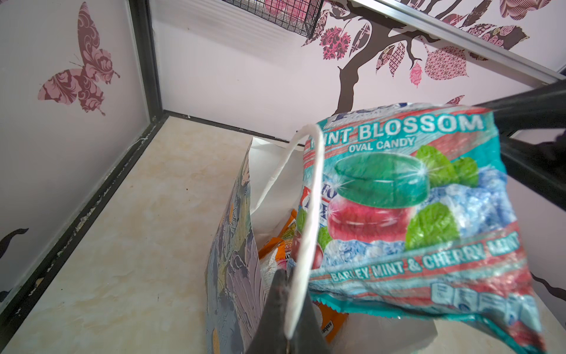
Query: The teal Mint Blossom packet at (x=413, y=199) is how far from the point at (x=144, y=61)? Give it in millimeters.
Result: I'd say 662 mm.
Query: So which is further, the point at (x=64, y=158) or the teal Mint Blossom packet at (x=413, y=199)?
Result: Looks like the point at (x=64, y=158).
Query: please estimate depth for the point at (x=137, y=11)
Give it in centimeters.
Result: About 44.8 cm from the camera.
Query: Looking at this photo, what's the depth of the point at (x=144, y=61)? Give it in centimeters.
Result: Estimated at 51.5 cm.
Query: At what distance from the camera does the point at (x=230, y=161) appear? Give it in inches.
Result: Maybe 21.8 in.
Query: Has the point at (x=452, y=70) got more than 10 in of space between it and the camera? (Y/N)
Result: Y
